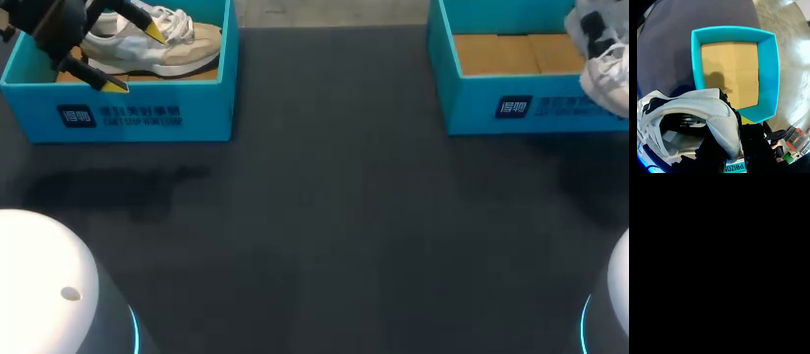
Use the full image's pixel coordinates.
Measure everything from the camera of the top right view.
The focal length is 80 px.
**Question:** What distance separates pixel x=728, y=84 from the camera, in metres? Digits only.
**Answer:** 0.359

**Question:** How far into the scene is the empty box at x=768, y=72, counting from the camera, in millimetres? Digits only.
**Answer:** 285

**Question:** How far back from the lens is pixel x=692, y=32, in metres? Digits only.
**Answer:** 0.170

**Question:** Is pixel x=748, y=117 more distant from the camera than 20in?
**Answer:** no

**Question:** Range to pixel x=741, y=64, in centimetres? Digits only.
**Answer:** 34.3

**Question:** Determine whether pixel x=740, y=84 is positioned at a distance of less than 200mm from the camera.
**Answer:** no

